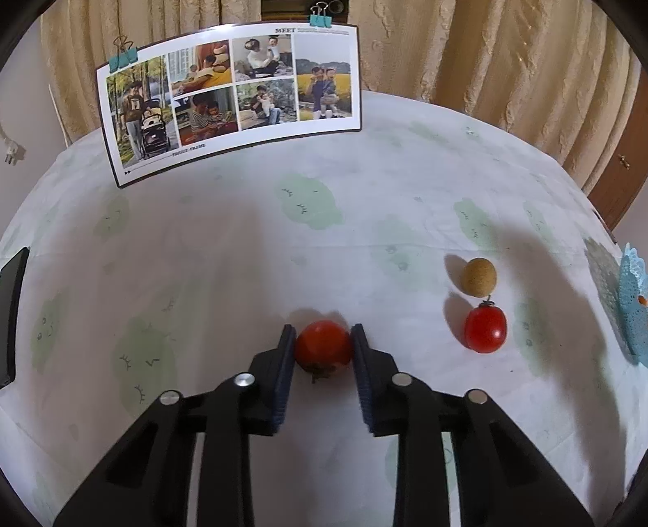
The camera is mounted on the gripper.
Is the photo board seen at column 231, row 99 at less than 16 inches from the camera? (yes/no)
Yes
Roughly how far is the photo board seen at column 231, row 99 from the tan round fruit seen at column 479, row 276 in the actual scene? Answer in inches.
10.5
Is the small red tomato seen at column 324, row 345 farther from the camera than the tan round fruit seen at column 479, row 276, or is it the other way around?
tan round fruit
How far from the camera would you say pixel column 312, row 417 is? Answer in inches.
4.1
Depth to pixel column 418, row 196, please. Answer in inches.
8.3
If I'm looking through this camera, how far away is pixel column 478, row 312? Answer in inches.
4.9
camera to pixel column 374, row 386 distance pls
Answer in inches.
3.0
Pixel column 257, row 193 nearer to the lens than pixel column 508, row 303? (yes/no)
No
